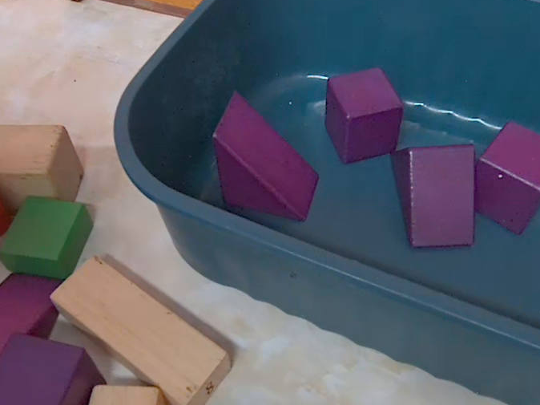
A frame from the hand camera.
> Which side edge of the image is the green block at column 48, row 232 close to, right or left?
Left
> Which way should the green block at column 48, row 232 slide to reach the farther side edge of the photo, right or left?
Right
